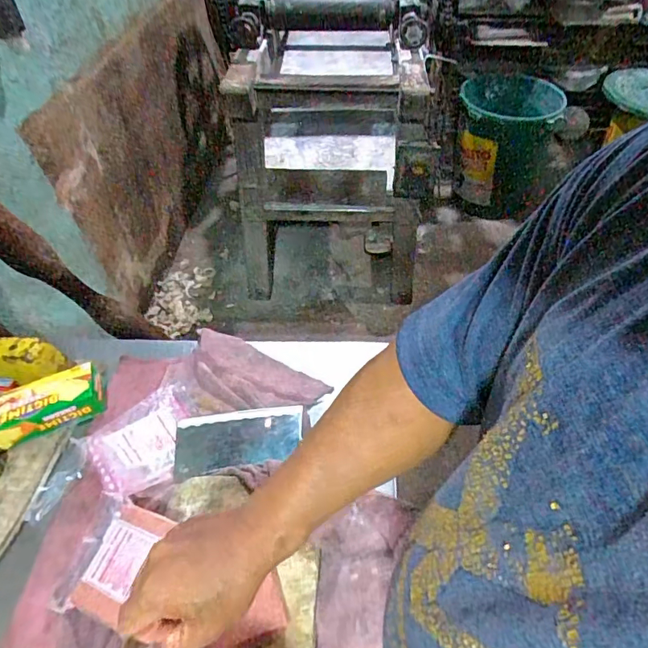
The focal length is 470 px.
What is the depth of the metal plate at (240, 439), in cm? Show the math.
Edge pixels: (174, 451), (303, 426)
Physical size ≈ 18.0 cm
Size in pixels = √((303 - 174)² + (451 - 426)²) = 131 px
Depth = focal length × physical size / size in pixels = 470 × 18.0 / 131 = 64.6 cm
